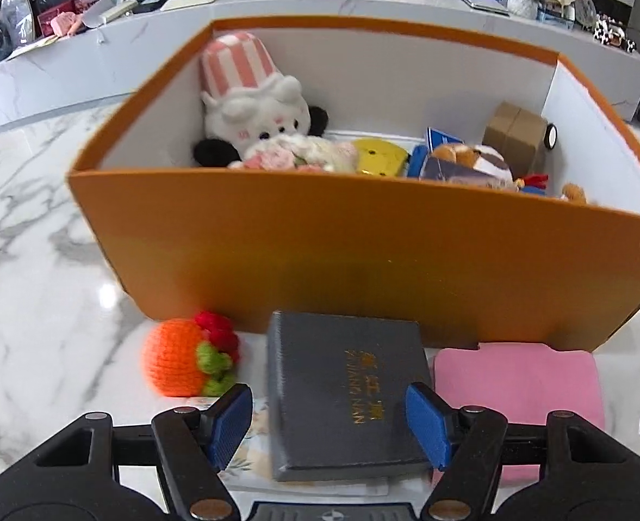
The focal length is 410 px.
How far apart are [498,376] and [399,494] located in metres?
0.075

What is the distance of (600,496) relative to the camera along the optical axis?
0.048 meters

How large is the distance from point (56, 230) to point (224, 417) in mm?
278

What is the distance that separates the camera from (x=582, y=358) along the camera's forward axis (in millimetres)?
184

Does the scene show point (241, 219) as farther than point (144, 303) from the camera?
No

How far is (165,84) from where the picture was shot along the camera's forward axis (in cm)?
22.6

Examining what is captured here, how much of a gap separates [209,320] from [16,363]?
0.506 feet

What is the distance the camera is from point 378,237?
0.512 ft

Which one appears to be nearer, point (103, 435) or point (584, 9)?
point (103, 435)

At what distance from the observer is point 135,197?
0.153 m

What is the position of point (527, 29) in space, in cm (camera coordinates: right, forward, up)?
(68.9, 109.1, 80.5)

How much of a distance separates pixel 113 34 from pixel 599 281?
4.997 feet

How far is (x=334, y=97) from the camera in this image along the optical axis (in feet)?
1.053

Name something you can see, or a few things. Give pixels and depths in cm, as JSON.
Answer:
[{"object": "folded pink cloth", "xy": [519, 386], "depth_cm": 17.8}, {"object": "small brown cardboard box", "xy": [515, 129], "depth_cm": 26.6}, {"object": "crocheted orange fruit toy", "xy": [185, 359], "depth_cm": 17.7}, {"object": "marble tabletop", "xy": [20, 280], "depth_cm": 25.7}, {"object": "pink striped hat", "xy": [251, 94], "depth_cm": 26.7}, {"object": "dark grey gift box", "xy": [348, 394], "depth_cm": 15.8}]

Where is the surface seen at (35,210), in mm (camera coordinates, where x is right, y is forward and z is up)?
(-264, 310, 52)

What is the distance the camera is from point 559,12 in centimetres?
109.9

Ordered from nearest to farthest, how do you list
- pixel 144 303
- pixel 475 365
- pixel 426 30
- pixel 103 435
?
pixel 103 435
pixel 475 365
pixel 144 303
pixel 426 30

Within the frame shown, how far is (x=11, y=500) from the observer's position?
1.83 inches
